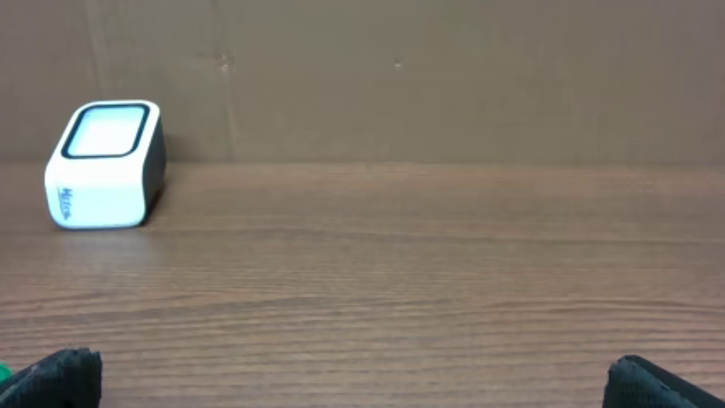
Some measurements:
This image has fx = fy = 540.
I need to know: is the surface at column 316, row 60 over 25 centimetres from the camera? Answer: Yes
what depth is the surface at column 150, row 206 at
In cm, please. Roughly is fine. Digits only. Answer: 54
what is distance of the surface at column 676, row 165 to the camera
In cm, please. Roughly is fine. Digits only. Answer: 62
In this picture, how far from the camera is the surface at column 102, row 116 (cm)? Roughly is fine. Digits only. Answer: 53
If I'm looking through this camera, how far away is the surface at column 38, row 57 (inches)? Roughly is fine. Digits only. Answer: 23
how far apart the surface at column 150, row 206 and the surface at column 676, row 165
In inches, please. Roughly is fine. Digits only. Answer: 23
